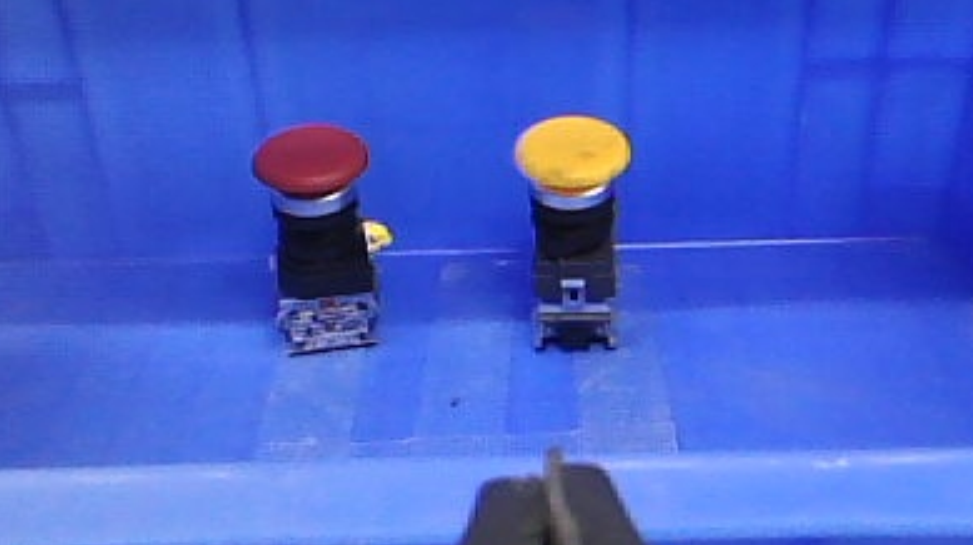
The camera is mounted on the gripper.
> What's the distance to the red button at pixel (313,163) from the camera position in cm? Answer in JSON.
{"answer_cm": 39.7}
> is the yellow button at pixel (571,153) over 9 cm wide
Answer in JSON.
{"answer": false}
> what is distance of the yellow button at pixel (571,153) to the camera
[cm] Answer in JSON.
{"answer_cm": 39.4}
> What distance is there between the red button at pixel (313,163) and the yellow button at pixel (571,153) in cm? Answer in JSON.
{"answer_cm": 8.4}
